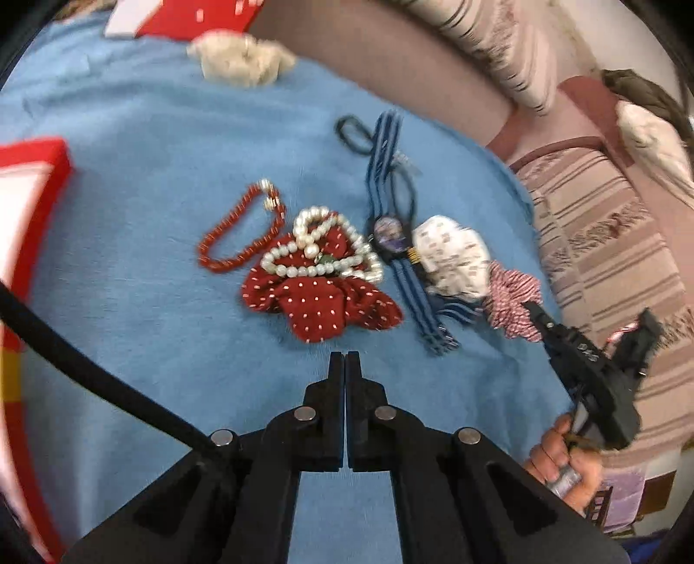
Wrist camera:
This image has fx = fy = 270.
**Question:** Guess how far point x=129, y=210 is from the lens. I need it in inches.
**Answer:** 4.5 inches.

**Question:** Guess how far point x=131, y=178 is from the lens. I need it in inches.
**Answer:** 4.7 inches.

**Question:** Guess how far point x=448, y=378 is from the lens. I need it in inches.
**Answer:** 7.9 inches.

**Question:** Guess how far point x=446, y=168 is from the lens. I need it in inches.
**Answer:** 13.8 inches.

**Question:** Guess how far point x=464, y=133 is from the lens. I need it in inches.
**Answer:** 18.1 inches.

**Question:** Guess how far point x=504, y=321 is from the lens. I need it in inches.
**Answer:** 9.2 inches.

